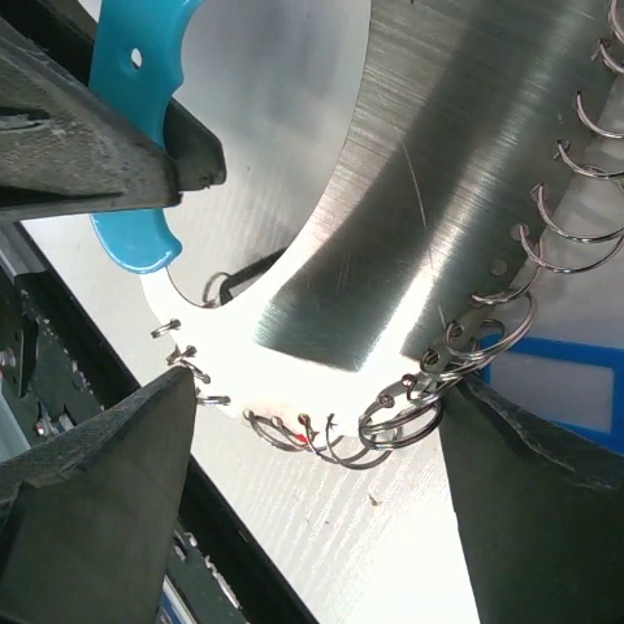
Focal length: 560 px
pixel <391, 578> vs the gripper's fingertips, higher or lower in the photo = lower
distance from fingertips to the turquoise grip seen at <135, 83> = 9cm
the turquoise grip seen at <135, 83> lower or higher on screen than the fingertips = higher
